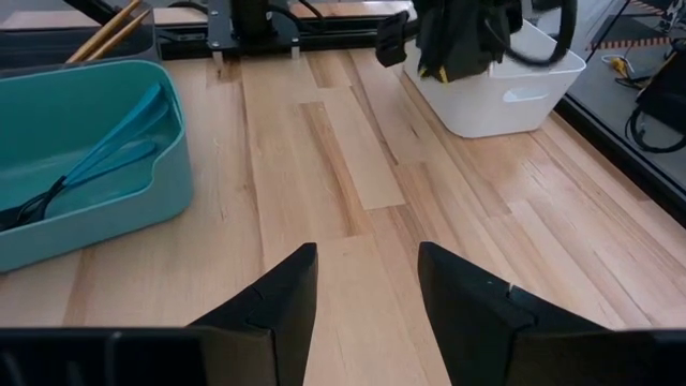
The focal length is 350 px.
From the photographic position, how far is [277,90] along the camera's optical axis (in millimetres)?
440

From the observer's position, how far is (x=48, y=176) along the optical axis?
0.312m

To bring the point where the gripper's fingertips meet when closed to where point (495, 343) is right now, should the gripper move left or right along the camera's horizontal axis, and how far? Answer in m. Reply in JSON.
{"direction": "right", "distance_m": 0.019}

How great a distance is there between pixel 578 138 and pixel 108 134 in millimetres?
502

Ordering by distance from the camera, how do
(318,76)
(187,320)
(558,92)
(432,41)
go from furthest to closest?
(318,76) → (558,92) → (432,41) → (187,320)

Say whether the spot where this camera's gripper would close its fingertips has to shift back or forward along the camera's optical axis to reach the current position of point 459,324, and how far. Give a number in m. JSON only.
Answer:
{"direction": "back", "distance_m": 0.029}

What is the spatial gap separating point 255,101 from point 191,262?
225 millimetres

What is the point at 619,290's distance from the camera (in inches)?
10.96

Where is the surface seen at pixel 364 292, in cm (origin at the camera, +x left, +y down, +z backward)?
(-1.9, 7.3, -26.3)

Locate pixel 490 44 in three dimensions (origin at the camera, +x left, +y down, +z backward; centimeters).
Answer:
(-12.1, -12.1, -27.6)

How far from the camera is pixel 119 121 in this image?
1.077 feet

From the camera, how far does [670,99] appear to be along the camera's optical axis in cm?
179.0

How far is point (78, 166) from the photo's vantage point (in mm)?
288

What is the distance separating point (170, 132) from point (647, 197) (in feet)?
1.603

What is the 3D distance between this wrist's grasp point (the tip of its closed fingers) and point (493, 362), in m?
0.049

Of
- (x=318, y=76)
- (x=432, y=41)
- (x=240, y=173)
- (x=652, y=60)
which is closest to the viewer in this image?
(x=432, y=41)

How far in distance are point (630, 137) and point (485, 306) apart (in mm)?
2294

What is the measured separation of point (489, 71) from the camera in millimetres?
332

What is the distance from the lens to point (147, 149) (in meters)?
0.340

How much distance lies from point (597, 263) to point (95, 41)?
540 millimetres

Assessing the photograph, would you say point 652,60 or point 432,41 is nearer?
point 432,41

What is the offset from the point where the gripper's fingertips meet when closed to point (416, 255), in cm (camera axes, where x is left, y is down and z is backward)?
(-5.3, 3.2, -17.9)

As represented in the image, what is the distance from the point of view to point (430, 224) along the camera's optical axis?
1.021 ft

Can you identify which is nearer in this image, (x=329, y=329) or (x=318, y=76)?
(x=329, y=329)

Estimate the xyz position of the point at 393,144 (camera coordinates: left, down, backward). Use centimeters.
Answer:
(-6.0, -5.7, -38.3)

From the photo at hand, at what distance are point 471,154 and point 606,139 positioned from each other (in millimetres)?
161
